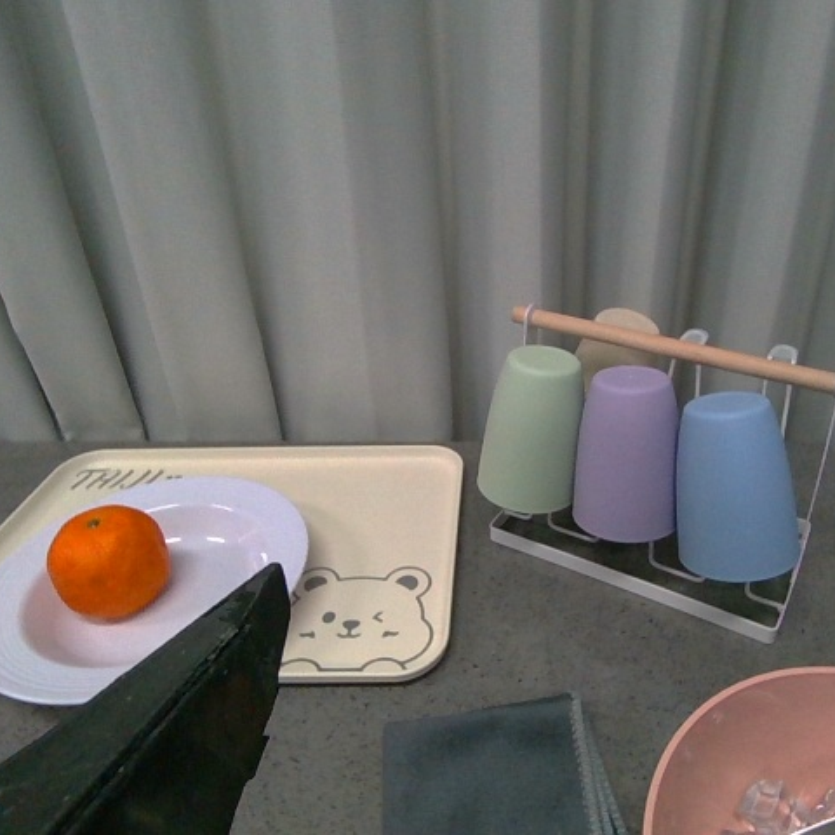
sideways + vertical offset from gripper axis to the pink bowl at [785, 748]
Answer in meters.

It's 0.129 meters right and 0.238 meters down in the gripper's frame.

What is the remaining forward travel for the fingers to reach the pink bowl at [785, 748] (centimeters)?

I'd say 13.9 centimeters.

